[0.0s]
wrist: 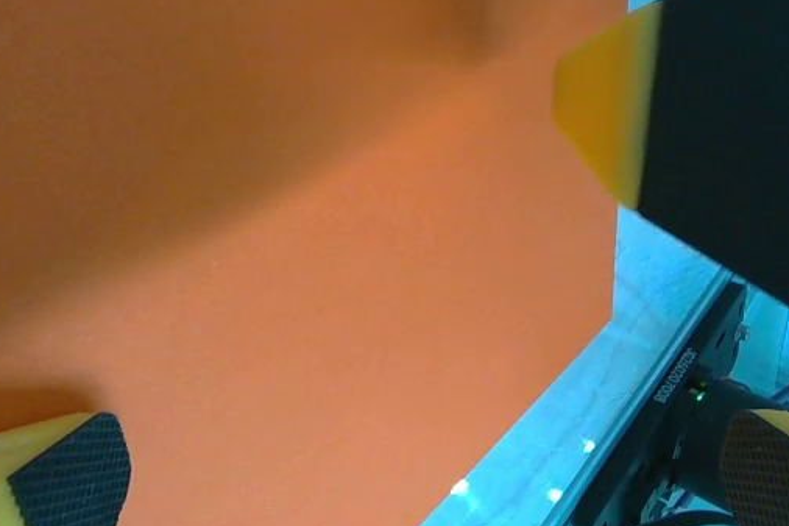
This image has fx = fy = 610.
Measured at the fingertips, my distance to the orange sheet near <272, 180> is 2.0 inches.
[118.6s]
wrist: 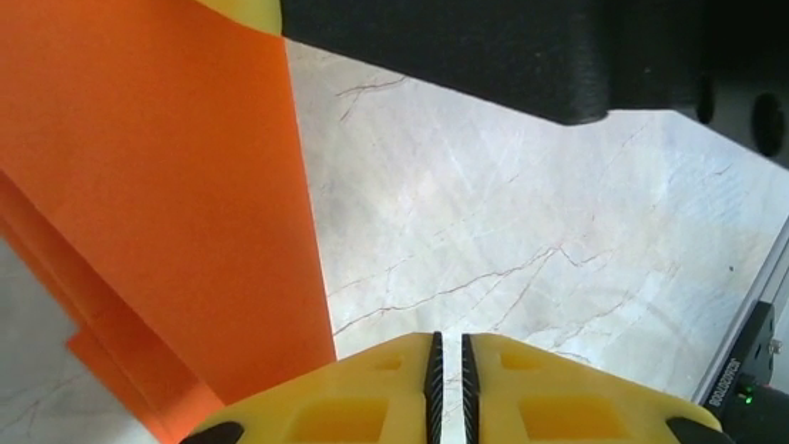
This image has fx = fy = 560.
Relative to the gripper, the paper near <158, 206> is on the left.
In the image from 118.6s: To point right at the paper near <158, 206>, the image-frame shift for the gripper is up.
